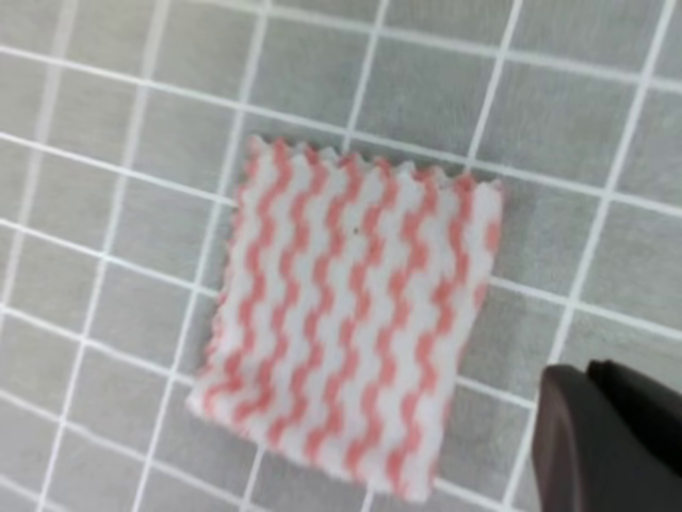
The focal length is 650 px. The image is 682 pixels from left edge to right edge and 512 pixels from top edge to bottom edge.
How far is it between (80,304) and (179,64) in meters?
0.119

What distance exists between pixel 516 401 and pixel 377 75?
0.453ft

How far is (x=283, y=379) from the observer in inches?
10.67

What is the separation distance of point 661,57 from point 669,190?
47 mm

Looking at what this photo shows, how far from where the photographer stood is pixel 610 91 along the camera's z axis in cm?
23.4

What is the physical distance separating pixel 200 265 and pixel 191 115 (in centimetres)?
6.6

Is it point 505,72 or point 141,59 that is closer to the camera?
point 505,72

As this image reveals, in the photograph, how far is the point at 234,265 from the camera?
0.280 meters

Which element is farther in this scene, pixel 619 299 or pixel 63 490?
pixel 63 490

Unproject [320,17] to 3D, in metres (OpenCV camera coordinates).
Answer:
(-0.004, -0.106, 0.269)

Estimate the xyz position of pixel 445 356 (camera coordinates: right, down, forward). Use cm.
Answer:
(4.5, 3.2, 25.0)

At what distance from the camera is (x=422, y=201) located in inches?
10.00

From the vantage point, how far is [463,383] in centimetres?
24.9

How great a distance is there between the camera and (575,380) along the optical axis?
3.80 inches

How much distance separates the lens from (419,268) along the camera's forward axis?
0.834 ft

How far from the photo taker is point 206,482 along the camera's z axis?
0.281m

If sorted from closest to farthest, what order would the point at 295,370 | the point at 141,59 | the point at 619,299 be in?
the point at 619,299
the point at 295,370
the point at 141,59

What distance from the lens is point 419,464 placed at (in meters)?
0.252

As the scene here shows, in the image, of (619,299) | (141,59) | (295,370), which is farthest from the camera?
(141,59)

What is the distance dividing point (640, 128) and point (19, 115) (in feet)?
0.908

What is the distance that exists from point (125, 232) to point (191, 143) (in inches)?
2.02

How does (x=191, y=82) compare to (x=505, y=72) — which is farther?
(x=191, y=82)

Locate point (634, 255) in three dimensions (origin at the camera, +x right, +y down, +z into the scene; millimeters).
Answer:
(108, -7, 231)
